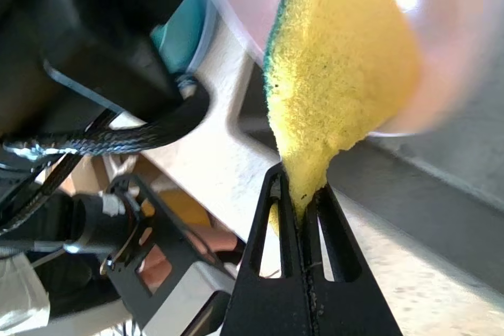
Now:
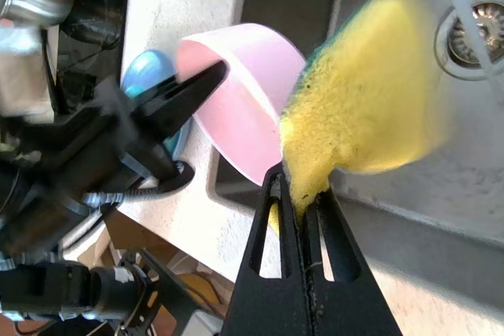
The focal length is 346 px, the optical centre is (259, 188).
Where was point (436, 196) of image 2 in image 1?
out of view
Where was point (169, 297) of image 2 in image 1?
[164, 238]
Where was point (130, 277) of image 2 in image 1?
[120, 209]
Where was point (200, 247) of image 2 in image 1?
[209, 193]
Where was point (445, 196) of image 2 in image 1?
out of view
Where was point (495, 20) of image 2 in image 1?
out of view
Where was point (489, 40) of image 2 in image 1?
out of view
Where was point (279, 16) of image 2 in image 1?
out of view
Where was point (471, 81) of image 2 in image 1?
out of view
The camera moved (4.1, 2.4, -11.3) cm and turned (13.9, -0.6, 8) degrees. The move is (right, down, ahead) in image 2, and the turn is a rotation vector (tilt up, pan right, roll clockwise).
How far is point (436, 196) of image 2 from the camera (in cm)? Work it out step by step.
Match in image 1: out of view, so can't triangulate
Depth by eye ≈ 48.5 cm
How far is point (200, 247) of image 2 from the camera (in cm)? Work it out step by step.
Match in image 1: (209, 193)
Lens distortion: small
With the camera's turn undone = (209, 193) rotated by (-13.9, 0.6, -8) degrees = (218, 286)
Shift in y = 286 - 247 = 39 px
Pixels from centre = 286 - 188 = 98 px
Depth = (focal length * move down - pixels from centre * move ahead) / shift = (346 * 2.4 - 98 * (-11.3)) / 39 = (830.4 - (-1107.4)) / 39 = 1937.8 / 39 = 49.7 cm
